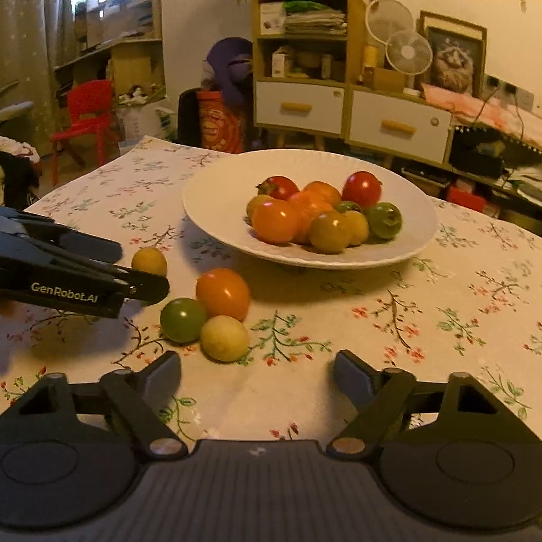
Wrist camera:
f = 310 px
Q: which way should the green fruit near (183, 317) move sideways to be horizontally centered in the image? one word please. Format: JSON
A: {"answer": "right"}
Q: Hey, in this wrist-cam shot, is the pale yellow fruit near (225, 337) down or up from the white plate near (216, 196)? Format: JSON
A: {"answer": "down"}
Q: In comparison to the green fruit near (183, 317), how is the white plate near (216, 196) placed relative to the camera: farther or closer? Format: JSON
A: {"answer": "farther"}
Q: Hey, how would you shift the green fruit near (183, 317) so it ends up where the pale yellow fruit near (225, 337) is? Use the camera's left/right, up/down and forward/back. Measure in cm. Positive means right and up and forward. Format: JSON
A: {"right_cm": 2.4, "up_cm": -1.0, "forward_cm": -0.8}
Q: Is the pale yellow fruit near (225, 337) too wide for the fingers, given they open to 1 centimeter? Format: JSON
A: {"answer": true}
